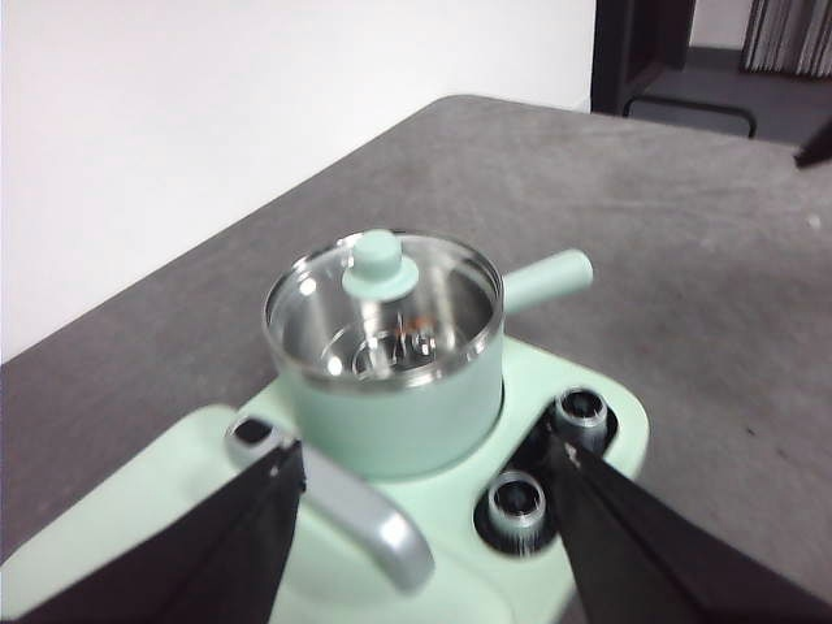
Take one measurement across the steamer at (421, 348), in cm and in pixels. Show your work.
Actual span ≈ 17.6 cm
Opposite edges: (408, 476), (434, 236)
Span in pixels = √((434 − 408)² + (476 − 236)²) = 241 px
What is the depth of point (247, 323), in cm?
61.7
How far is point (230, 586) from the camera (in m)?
0.087
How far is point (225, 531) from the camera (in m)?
0.085
